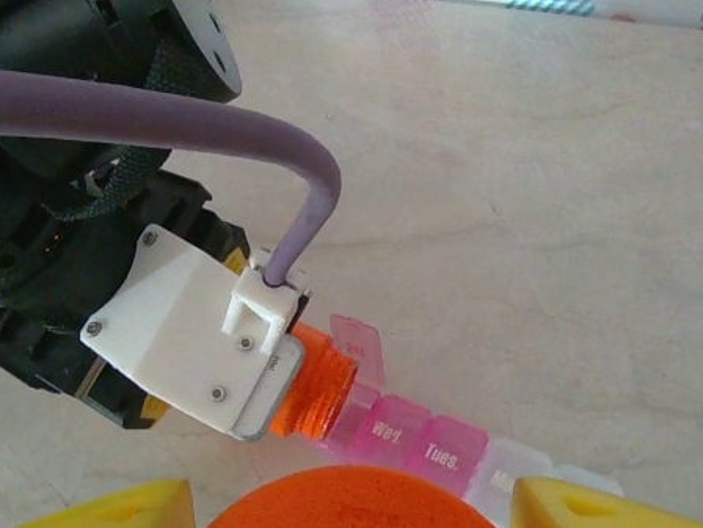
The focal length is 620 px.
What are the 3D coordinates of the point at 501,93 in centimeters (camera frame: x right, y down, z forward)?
(12.0, -13.7, 50.2)

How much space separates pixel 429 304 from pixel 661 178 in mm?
173

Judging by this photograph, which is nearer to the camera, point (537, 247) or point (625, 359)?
point (625, 359)

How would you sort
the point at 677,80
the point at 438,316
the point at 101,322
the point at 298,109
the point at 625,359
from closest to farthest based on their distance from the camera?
the point at 101,322 < the point at 625,359 < the point at 438,316 < the point at 677,80 < the point at 298,109

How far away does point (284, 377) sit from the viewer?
222 mm

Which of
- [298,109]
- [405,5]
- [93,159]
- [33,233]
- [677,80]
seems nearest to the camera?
[93,159]

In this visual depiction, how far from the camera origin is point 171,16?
0.15m

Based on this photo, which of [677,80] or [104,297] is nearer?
[104,297]

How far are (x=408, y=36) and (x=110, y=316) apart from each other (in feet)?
1.54

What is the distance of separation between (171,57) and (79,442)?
0.28 metres

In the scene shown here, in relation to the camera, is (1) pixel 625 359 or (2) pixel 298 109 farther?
(2) pixel 298 109

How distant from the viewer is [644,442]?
28.5 cm

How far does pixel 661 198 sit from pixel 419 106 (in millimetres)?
207

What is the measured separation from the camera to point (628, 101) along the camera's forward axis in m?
0.46

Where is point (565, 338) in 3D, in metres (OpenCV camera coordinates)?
(0.115, 0.040, 0.332)

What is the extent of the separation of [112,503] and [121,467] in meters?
0.28

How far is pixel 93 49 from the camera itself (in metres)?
0.15

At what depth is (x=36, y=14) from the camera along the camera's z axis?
14.7cm

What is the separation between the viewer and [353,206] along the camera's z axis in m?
0.44

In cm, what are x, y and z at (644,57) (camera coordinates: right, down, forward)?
(23.1, -16.3, 49.4)

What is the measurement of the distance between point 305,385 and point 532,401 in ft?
0.43

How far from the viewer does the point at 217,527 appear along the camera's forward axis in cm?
7.2

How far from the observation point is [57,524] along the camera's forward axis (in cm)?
7.4
